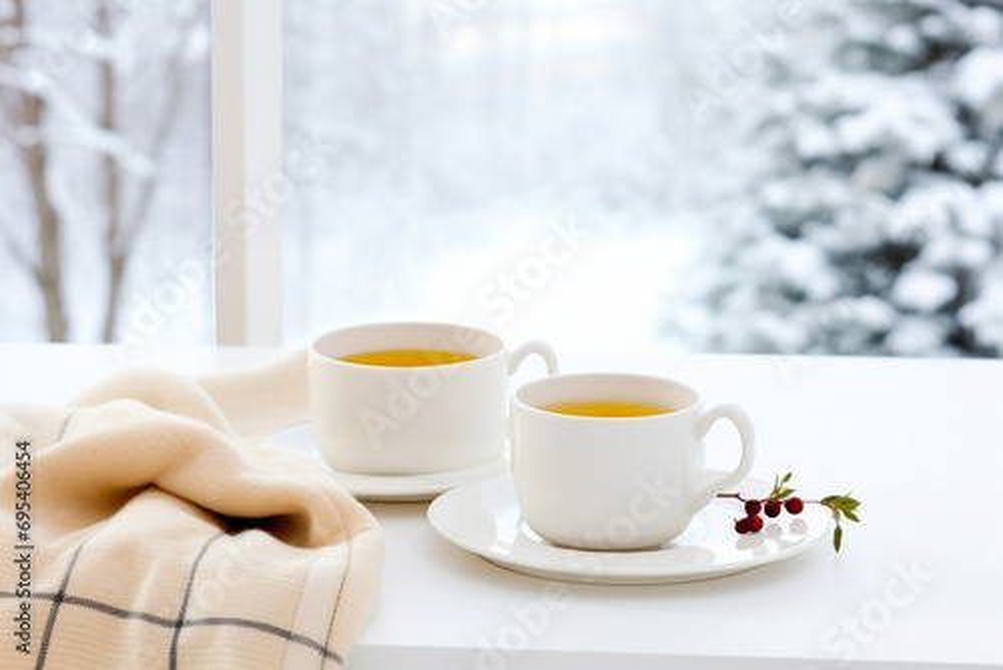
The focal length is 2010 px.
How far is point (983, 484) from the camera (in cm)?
99.2
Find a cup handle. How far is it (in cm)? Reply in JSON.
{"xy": [743, 462], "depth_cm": 86.9}
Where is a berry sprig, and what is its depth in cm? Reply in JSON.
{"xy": [791, 506], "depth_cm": 90.0}
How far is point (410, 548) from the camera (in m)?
0.90
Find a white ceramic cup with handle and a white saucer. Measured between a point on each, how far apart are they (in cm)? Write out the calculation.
White ceramic cup with handle: at (414, 398), depth ≈ 93.5 cm
White saucer: at (662, 564), depth ≈ 84.9 cm
Difference in the image plane ≈ 12.8 cm
Depth difference = 93.5 - 84.9 = 8.6 cm
Straight-line distance = √(difference in the image plane² + depth difference²) = √(12.8² + 8.6²) = 15.4 cm
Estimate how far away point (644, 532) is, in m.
0.86
